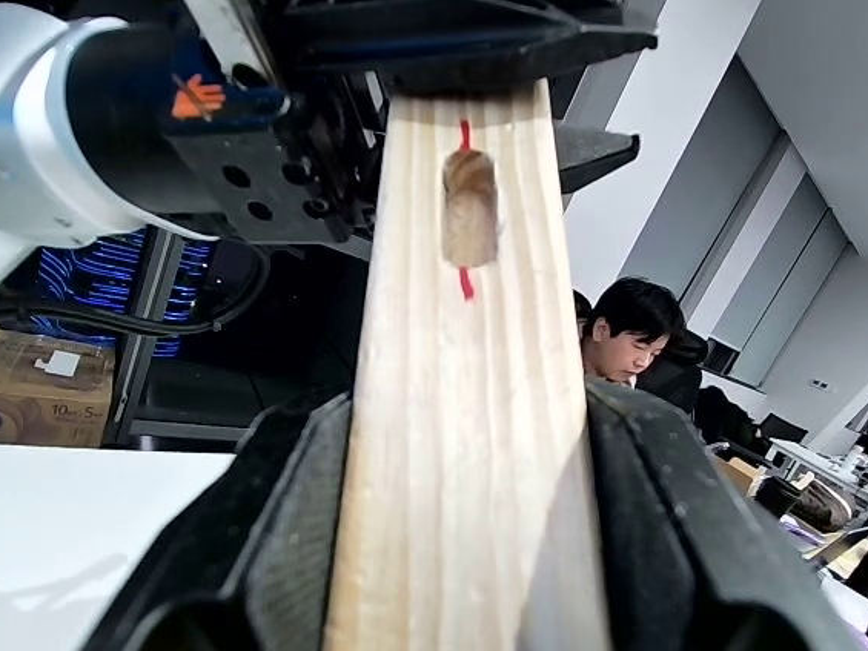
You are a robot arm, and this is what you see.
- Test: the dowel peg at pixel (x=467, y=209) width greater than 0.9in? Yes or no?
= No
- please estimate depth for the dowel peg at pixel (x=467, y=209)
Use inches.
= 3.8
